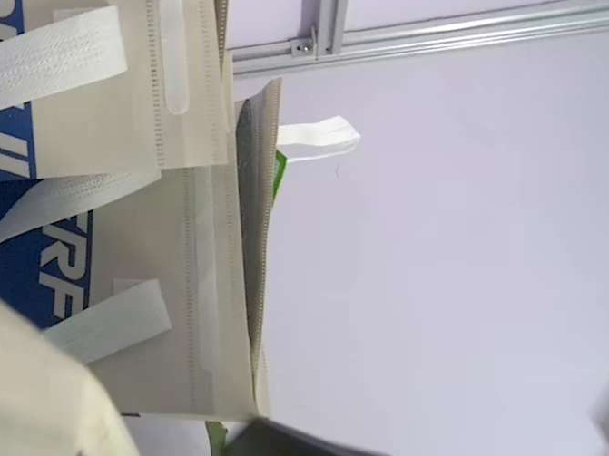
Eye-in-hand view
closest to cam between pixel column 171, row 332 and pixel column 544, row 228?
Pixel column 171, row 332
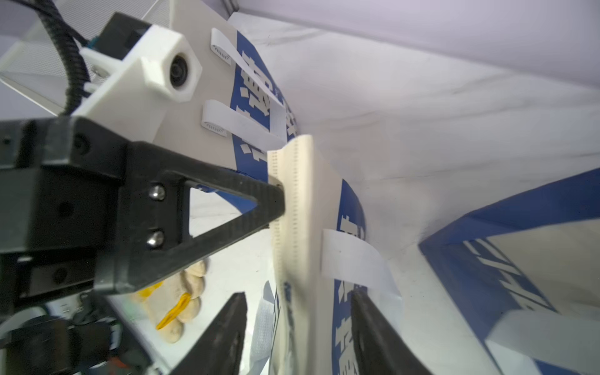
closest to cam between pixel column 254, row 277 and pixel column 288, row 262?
Pixel column 288, row 262
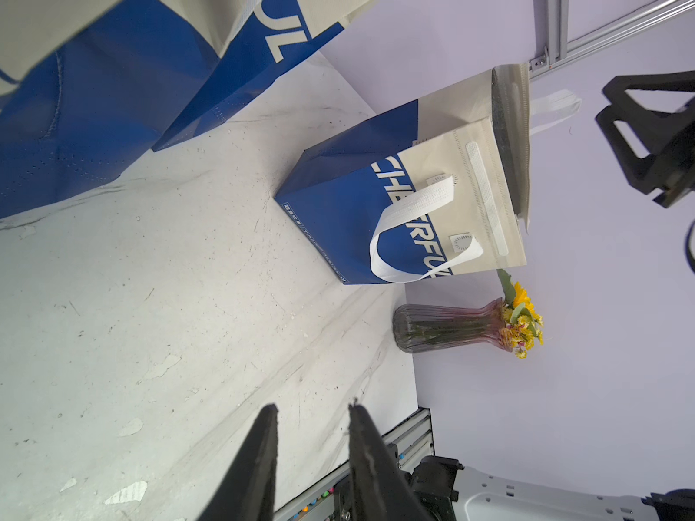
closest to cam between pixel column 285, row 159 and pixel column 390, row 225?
Pixel column 390, row 225
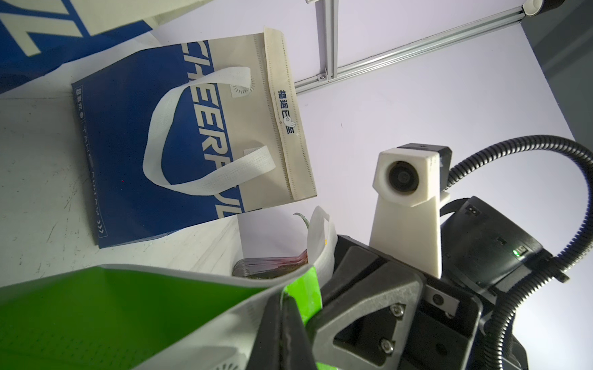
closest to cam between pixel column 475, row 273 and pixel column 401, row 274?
Pixel column 401, row 274
